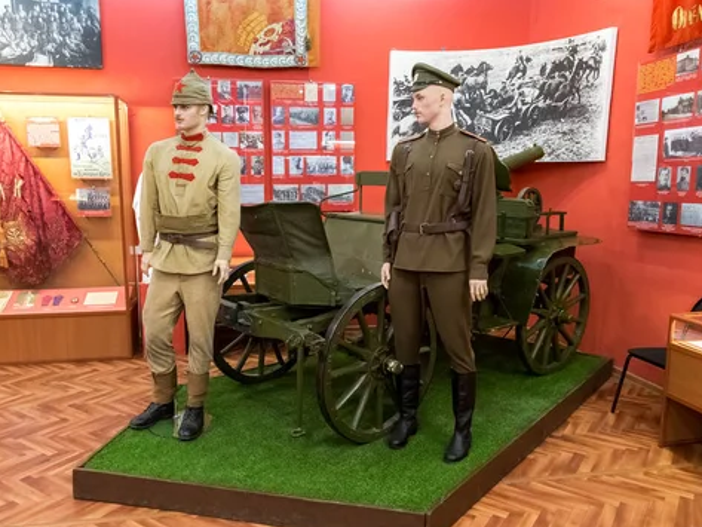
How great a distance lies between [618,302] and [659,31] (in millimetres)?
1945

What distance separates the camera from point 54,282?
17.4ft

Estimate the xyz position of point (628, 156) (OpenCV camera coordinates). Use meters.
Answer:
(2.06, -0.79, 4.77)

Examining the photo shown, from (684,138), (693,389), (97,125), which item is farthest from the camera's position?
(97,125)

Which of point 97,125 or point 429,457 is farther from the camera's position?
point 97,125

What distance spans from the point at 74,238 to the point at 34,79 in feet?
4.38

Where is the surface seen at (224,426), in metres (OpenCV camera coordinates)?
(-0.70, 0.90, 3.43)

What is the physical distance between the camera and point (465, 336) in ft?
10.1

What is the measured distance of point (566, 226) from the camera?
5404 mm

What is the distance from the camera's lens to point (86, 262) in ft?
17.5

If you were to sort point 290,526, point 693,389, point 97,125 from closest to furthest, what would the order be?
point 290,526 → point 693,389 → point 97,125

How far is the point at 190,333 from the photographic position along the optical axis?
3233 mm

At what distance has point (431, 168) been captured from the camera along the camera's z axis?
117 inches

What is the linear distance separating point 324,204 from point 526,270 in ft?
7.35

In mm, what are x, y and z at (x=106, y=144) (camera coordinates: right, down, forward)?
(-2003, -971, 5083)

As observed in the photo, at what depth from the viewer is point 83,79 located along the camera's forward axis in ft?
17.1

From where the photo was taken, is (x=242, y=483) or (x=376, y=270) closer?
(x=242, y=483)

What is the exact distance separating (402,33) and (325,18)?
710mm

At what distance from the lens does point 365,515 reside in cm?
266

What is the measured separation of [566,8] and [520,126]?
1.03 meters

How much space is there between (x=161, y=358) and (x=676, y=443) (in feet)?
9.68

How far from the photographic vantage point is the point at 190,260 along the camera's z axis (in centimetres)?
313

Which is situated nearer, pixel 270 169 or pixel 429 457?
pixel 429 457
